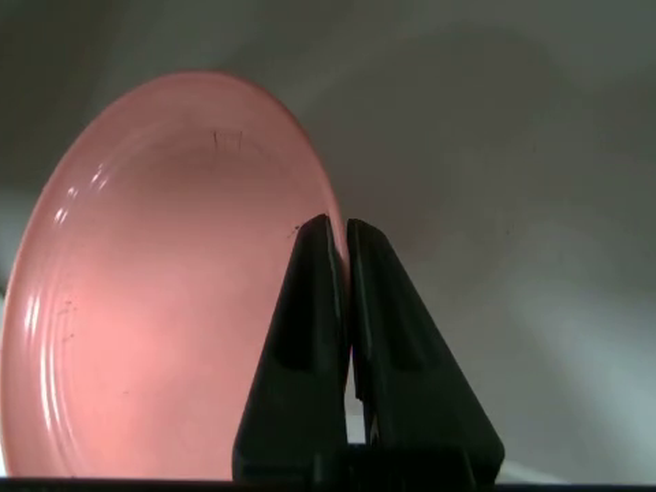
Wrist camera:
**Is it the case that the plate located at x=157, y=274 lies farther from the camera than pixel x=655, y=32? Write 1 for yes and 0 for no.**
0

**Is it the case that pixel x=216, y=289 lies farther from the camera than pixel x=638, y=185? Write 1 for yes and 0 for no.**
0

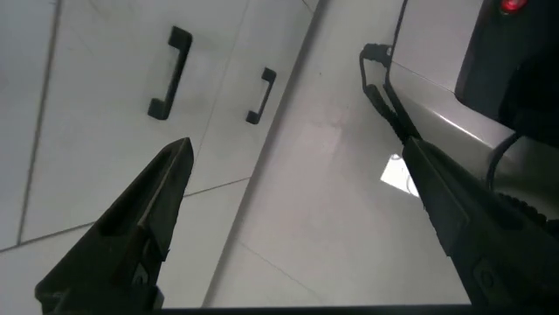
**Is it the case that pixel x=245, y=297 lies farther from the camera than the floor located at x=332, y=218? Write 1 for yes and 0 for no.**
1

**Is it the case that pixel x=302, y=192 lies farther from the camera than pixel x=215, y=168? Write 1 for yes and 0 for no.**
1

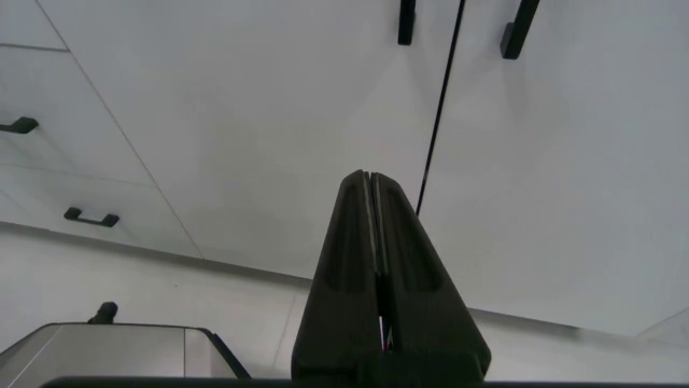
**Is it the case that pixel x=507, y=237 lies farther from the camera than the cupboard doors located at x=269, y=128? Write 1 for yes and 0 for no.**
1

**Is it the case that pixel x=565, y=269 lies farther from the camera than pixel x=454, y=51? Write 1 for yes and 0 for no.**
1

